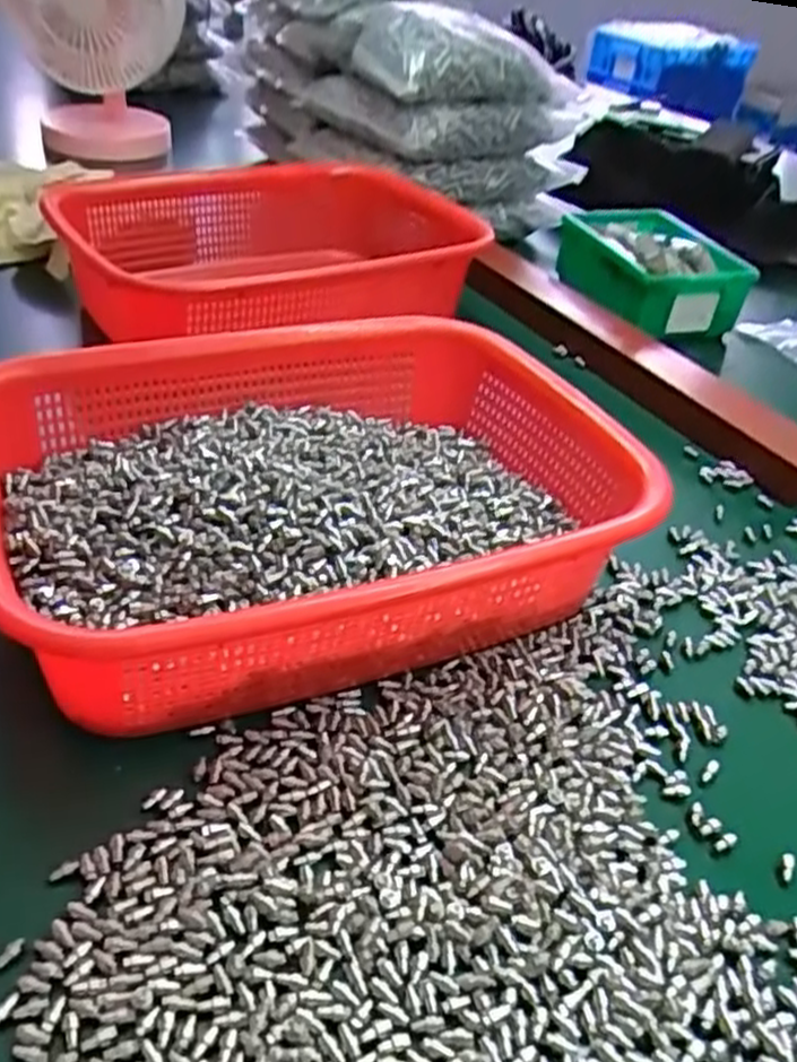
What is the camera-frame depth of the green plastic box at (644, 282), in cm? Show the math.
Opposite edges: (563, 216), (736, 320)
Physical size parallel to the image plane ≈ 16.6 cm
Apparent size = √((736 − 563)² + (320 − 216)²) = 202 px
Focal length ≈ 860 px
Depth = focal length × physical size / apparent size = 860 × 16.6 / 202 = 70.7 cm
